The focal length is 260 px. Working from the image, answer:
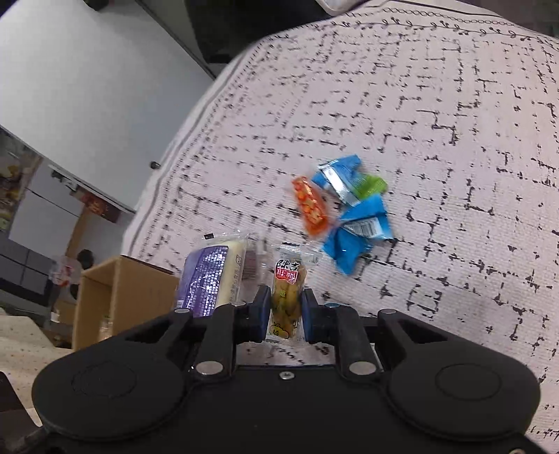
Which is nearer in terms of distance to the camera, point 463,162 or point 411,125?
point 463,162

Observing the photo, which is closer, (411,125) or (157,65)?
(411,125)

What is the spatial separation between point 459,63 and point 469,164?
14.8cm

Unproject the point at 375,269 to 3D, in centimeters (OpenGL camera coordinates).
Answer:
(6.6, -2.9, -18.5)

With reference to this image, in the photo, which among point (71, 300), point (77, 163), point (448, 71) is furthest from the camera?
point (71, 300)

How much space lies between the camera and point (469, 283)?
0.14 meters

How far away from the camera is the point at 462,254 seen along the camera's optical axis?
5.91 inches

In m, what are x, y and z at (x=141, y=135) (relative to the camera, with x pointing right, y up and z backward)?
(-0.746, 0.488, -1.133)

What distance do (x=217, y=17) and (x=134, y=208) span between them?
1.11m

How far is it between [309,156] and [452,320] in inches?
7.92

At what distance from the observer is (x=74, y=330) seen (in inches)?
9.61

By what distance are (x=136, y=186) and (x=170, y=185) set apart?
1030 mm

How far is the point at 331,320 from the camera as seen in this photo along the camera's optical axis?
0.09 m

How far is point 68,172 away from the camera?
0.88 metres

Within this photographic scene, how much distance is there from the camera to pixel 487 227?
0.14 meters

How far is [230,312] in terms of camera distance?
3.46 inches

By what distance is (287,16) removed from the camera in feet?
1.23

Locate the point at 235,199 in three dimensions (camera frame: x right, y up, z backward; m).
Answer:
(-0.058, 0.035, -0.291)

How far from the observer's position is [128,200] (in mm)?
1175

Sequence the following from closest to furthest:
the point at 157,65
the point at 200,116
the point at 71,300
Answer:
the point at 200,116 → the point at 157,65 → the point at 71,300

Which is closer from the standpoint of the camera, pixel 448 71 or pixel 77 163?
pixel 448 71

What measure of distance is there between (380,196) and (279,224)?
10.1cm

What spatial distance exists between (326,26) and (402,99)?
230 mm
